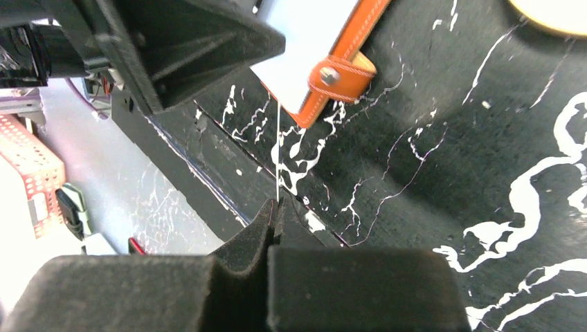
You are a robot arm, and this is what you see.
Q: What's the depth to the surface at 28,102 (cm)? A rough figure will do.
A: 64 cm
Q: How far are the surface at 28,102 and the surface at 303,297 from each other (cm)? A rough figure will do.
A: 85 cm
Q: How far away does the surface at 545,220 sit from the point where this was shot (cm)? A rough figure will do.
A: 15 cm
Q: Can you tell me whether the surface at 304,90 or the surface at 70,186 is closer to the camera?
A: The surface at 304,90
